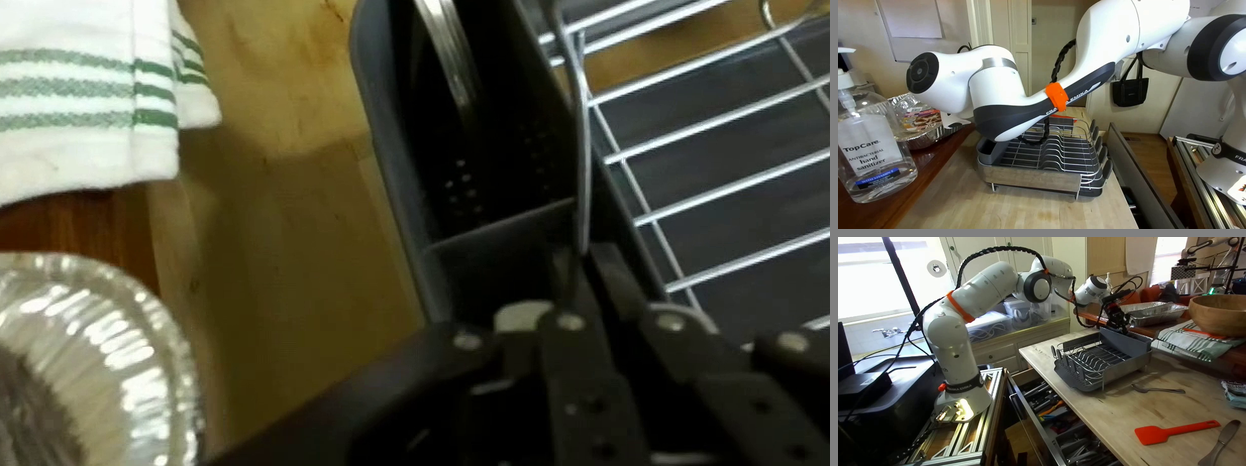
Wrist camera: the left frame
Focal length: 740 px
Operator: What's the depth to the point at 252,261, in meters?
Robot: 0.390m
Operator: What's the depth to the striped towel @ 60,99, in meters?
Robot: 0.239m
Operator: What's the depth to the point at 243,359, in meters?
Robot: 0.367m
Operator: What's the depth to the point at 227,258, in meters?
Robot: 0.394m
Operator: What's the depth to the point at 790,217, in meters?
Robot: 0.285m
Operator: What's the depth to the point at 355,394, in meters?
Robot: 0.107m
